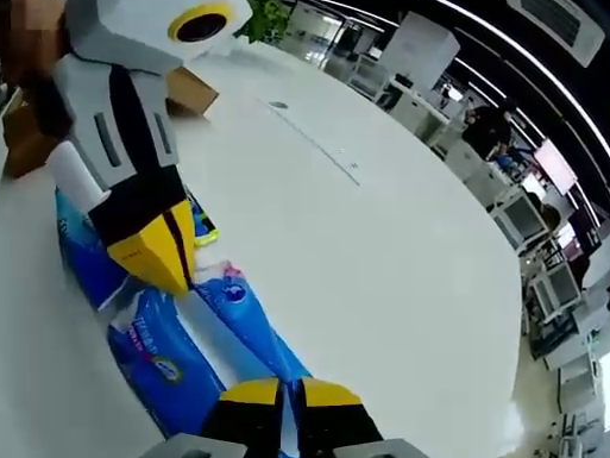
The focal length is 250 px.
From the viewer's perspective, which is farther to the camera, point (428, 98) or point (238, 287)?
point (428, 98)

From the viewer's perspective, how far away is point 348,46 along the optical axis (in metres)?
4.607

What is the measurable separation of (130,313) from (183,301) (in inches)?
1.46

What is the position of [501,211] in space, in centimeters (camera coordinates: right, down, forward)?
(177.4, -22.4, 177.4)

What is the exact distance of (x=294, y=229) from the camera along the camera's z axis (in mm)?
262

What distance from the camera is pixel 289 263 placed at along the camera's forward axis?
0.231 meters

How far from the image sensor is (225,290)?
0.129 meters

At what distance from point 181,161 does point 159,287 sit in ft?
0.659

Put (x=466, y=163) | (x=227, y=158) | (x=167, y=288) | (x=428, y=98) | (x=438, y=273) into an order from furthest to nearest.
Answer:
(x=428, y=98) > (x=466, y=163) > (x=438, y=273) > (x=227, y=158) > (x=167, y=288)

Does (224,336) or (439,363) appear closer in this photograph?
(224,336)

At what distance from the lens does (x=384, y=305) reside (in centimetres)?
24.6

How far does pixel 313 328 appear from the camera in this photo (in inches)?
7.75

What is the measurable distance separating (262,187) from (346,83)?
3332mm

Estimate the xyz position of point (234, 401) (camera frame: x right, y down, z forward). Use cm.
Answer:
(-2.4, 6.0, 7.1)

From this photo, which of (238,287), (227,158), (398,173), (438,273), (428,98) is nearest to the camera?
(238,287)

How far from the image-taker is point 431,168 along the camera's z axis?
2.151ft

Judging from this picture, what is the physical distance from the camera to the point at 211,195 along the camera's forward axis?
0.805 feet

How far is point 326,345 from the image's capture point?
191 millimetres

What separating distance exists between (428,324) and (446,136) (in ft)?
9.541

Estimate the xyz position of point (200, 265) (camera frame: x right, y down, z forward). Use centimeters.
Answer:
(-8.5, 2.9, 19.1)

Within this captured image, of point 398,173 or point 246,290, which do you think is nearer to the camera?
point 246,290

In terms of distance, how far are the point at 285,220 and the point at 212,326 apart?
0.164 metres

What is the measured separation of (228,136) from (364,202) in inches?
8.46
